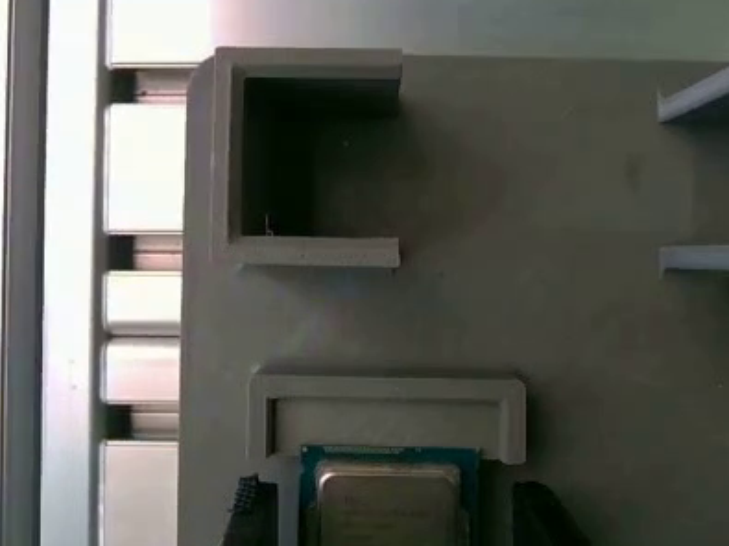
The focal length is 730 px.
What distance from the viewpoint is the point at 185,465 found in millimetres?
168

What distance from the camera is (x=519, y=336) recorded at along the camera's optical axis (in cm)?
16.7

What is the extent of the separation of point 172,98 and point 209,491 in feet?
0.30

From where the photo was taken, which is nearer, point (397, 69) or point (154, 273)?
point (397, 69)

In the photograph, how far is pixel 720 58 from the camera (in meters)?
0.17

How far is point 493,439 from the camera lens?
15.7 centimetres

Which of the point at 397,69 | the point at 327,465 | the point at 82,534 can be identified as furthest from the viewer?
the point at 82,534

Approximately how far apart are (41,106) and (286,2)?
0.07m

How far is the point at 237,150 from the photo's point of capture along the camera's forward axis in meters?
0.13

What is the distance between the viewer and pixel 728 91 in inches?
5.24

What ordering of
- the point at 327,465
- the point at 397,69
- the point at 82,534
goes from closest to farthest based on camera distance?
the point at 397,69, the point at 327,465, the point at 82,534

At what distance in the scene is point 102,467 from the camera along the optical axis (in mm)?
175

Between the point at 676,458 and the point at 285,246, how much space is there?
10.5cm

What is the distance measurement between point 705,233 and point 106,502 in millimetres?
153

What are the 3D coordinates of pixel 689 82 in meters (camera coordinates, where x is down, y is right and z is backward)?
(-0.044, 0.075, -0.165)

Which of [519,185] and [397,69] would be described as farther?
[519,185]

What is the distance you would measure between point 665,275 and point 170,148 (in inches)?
4.66

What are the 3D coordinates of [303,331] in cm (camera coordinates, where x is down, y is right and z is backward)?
(1.3, -1.4, -16.7)

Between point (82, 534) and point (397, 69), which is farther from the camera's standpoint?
point (82, 534)

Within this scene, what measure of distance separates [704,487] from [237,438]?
106 mm

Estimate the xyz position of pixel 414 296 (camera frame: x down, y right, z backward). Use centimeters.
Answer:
(0.5, 1.1, -16.7)

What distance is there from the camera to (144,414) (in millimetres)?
176

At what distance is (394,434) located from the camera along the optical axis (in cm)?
15.8
